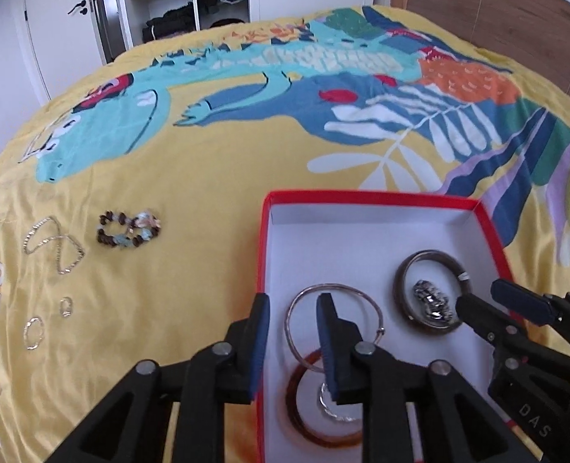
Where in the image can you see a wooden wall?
(524, 17)

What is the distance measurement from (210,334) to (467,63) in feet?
2.354

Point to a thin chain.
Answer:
(58, 237)

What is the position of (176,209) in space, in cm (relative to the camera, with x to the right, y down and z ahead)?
(-10.7, -2.1, 23.4)

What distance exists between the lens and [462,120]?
0.325 metres

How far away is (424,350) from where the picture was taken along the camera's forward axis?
0.507 feet

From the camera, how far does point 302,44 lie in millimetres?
544

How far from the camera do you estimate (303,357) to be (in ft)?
0.515

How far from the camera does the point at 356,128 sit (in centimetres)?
29.8

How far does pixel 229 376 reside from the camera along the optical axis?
69 millimetres

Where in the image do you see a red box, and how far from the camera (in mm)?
[371, 197], 195 mm

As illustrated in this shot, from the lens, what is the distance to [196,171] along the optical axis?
261 millimetres

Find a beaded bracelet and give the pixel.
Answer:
(129,230)

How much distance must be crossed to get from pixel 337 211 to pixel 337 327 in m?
0.130

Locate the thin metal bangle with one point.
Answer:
(354, 294)

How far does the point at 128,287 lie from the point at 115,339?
48 millimetres

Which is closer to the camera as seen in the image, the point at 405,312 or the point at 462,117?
the point at 405,312

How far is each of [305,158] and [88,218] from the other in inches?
10.18

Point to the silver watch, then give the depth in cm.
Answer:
(431, 298), 17.2 cm

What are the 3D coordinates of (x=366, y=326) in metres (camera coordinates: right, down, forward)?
(0.059, 0.069, 0.169)

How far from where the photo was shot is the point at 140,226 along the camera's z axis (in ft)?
0.730

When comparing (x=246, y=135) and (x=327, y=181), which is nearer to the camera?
(x=327, y=181)
